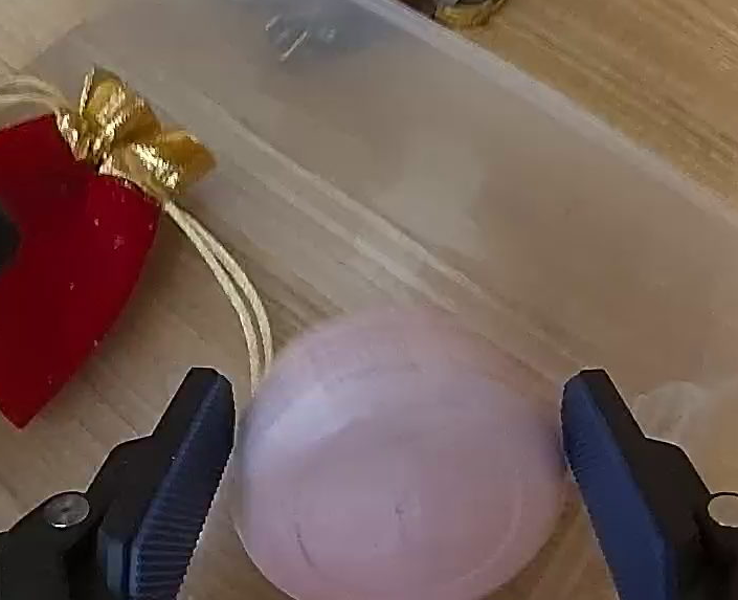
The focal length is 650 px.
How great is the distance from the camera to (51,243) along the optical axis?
153 millimetres

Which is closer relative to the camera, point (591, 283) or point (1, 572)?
point (1, 572)

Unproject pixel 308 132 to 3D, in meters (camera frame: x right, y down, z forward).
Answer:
(-0.019, -0.052, 0.198)

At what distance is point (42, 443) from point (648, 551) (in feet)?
0.47

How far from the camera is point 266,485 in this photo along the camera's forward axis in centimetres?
9.6

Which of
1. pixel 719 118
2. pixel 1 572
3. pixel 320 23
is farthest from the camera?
pixel 719 118

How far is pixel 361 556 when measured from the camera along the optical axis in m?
0.10

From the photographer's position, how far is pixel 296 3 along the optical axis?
140 mm

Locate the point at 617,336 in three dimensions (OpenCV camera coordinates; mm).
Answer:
(67, 11, 166)

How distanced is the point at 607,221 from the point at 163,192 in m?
0.11

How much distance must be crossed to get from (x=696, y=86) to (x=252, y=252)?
0.18m

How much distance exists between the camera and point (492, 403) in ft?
0.31

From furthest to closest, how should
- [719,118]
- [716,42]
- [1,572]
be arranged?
1. [719,118]
2. [716,42]
3. [1,572]

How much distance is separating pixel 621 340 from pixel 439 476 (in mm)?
92

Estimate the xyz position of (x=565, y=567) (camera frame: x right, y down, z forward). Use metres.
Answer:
(0.050, 0.071, 0.155)

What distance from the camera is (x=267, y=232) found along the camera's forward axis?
0.18 meters

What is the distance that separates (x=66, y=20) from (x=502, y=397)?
21.4 cm

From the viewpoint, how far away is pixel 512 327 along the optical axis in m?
0.18

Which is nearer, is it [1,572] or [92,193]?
[1,572]

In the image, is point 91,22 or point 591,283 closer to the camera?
point 591,283

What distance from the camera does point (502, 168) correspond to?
142 mm

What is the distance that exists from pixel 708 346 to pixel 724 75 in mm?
125

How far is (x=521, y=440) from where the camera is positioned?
9.7 centimetres
